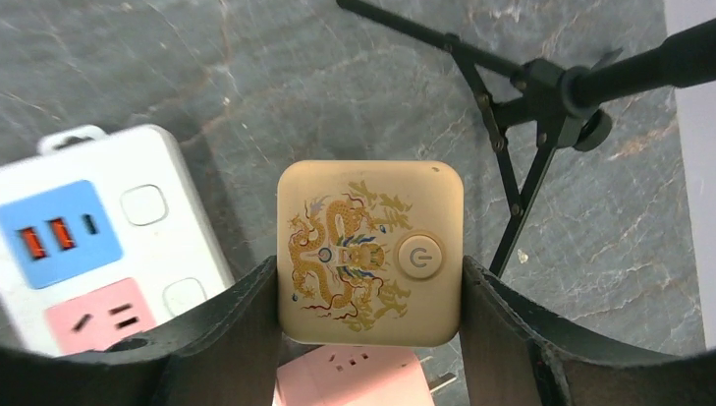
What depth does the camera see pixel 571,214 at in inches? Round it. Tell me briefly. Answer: The distance between the lens and pixel 571,214 is 11 in.
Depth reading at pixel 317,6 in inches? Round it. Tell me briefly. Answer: Relative to the camera, pixel 317,6 sits at a depth of 9 in.
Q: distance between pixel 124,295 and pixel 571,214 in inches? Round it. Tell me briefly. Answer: The direct distance between pixel 124,295 and pixel 571,214 works out to 10 in.
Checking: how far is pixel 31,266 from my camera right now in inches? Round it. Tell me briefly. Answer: The camera sees pixel 31,266 at a depth of 6 in.
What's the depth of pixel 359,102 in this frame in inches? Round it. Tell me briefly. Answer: From the lens, pixel 359,102 is about 9 in away.
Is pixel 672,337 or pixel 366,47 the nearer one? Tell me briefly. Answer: In the depth comparison of pixel 672,337 and pixel 366,47, the closer one is pixel 366,47.
